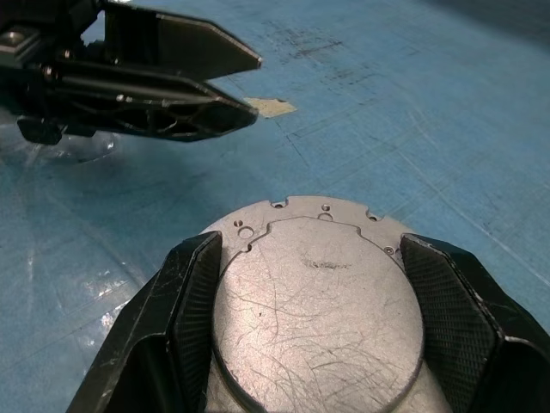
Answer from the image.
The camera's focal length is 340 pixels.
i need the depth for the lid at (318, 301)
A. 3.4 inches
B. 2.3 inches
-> A
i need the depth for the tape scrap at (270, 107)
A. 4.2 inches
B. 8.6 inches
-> B
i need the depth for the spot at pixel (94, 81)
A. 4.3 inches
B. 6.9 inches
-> A
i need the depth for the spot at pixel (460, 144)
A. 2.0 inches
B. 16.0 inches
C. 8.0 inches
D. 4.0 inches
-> C
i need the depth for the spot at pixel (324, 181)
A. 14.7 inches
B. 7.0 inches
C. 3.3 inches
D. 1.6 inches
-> B
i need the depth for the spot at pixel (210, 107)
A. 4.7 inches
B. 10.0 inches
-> A
